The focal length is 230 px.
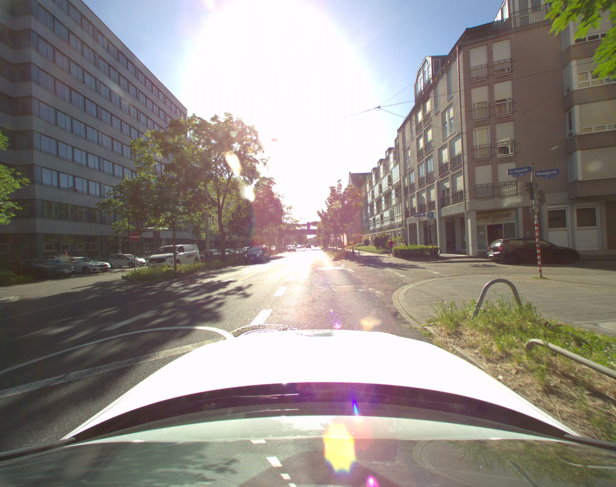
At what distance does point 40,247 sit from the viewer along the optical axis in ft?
84.5

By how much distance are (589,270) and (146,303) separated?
16336 millimetres

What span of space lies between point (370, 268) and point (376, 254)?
1268cm

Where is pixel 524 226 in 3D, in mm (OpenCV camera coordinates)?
(14548, -1080, 15823)

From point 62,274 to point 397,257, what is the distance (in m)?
25.6

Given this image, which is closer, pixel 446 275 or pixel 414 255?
pixel 446 275

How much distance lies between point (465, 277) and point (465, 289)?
2905 mm

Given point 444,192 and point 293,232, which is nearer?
point 444,192

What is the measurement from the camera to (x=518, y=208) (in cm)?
1589

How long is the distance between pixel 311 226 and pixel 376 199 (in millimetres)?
34831

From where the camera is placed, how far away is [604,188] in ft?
46.0

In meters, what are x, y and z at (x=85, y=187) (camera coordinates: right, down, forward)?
(-30.64, -7.24, 31.21)

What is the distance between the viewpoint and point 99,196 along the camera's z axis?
1306 inches

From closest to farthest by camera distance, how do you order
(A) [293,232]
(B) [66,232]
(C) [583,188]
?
(C) [583,188]
(B) [66,232]
(A) [293,232]

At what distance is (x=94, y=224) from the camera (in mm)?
31988

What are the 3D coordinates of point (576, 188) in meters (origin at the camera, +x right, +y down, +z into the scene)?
(16.57, -3.33, 14.44)

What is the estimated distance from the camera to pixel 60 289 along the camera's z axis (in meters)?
10.8

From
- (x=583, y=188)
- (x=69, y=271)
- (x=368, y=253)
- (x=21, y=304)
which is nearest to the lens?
(x=21, y=304)

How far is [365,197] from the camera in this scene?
185 ft

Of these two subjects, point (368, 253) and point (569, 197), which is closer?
point (569, 197)

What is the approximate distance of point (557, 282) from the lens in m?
7.08

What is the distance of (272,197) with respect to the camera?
3852 centimetres

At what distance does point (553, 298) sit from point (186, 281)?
42.1 ft
